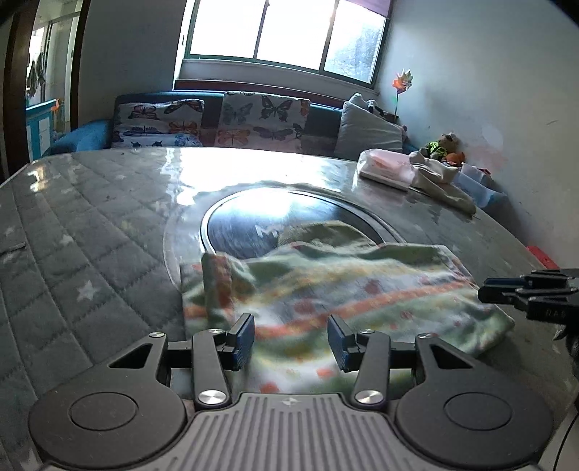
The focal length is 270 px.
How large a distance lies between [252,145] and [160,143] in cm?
60.9

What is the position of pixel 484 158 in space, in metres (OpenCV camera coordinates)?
(1.408, -0.698, 1.498)

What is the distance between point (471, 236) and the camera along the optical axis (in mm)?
440

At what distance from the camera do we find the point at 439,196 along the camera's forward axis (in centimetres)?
56.7

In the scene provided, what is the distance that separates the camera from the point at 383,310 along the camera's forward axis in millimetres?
203

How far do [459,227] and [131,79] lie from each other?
2086 millimetres

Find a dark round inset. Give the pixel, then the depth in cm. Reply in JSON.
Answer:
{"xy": [253, 225], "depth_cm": 31.7}

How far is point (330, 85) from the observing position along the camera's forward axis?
2358mm

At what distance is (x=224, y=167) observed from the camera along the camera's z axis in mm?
459

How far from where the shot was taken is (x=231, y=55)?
6.731ft

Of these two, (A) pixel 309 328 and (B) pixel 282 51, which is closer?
(A) pixel 309 328

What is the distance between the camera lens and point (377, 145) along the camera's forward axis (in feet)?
6.240

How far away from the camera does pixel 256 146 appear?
66.45 inches

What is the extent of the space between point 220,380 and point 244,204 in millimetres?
307

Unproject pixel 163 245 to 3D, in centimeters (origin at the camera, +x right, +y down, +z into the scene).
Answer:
(-13.1, -0.9, 25.2)

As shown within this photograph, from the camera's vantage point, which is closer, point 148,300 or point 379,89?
point 148,300

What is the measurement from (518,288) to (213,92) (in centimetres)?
196.0

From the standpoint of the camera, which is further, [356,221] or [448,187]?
[448,187]
